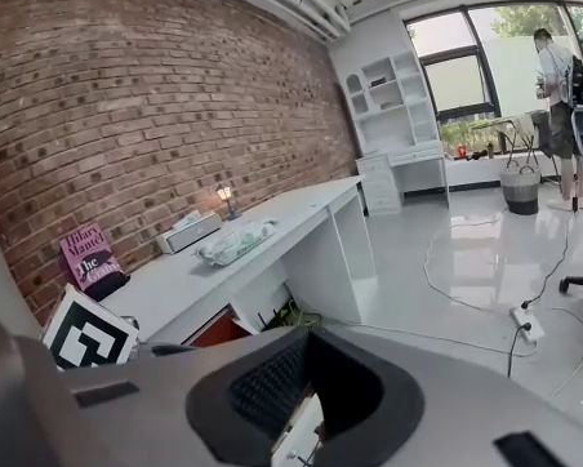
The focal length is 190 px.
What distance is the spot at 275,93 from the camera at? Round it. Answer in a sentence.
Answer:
It's roughly 5 feet from the lens.
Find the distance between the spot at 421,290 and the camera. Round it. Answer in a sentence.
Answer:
It's about 3 feet away.
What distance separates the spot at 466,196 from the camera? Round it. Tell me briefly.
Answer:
Depth: 6 feet.
